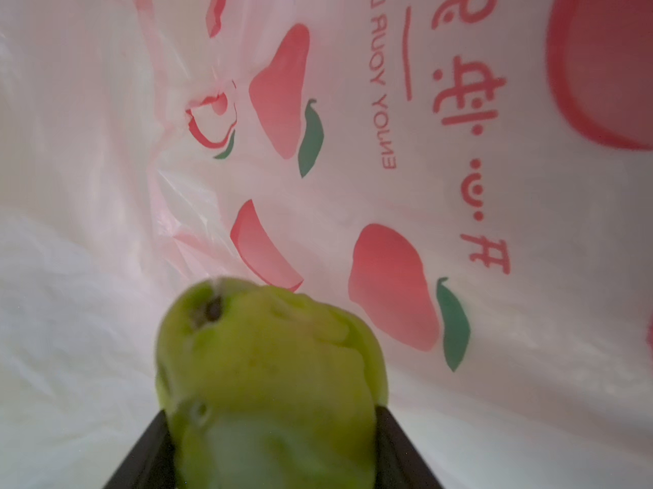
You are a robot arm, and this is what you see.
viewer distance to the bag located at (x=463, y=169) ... 119 millimetres
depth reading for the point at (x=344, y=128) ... 146 millimetres
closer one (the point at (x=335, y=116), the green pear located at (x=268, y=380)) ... the green pear located at (x=268, y=380)
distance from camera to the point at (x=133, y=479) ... 65 millimetres
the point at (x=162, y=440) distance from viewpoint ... 77 millimetres
